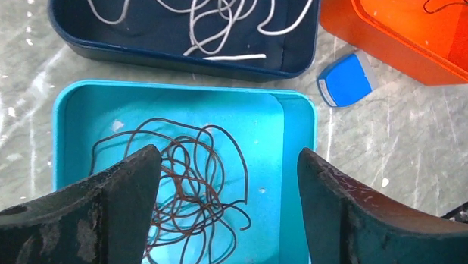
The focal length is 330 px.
Counting only the direction the gripper points, the orange tray near (419, 47) is ahead of the jaw tips by 6.0 inches.
The sideways correction needed to align the end effector with the navy tray near (147, 41) is 2.8 inches to the left.
Relative to the end effector, the orange tray near (419, 47) falls on the right.
For the fingertips to be even with the navy tray near (147, 41), the arm must advance 5.1 inches.
